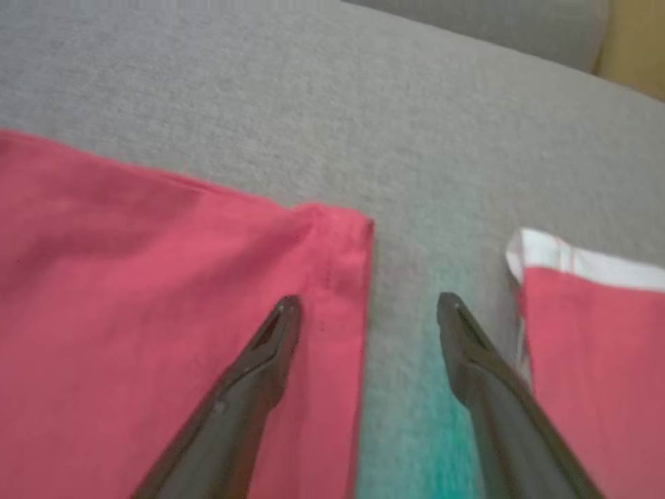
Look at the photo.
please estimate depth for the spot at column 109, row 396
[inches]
approx. 3.4 in

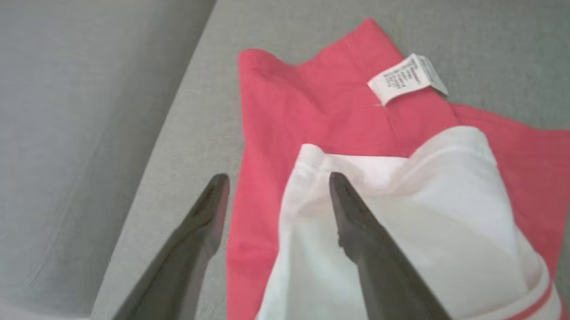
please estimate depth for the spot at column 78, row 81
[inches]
approx. 13.6 in

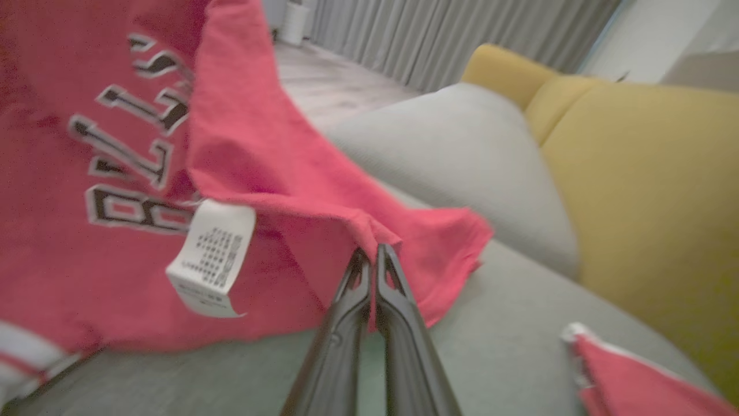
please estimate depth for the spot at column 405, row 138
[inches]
approx. 22.4 in

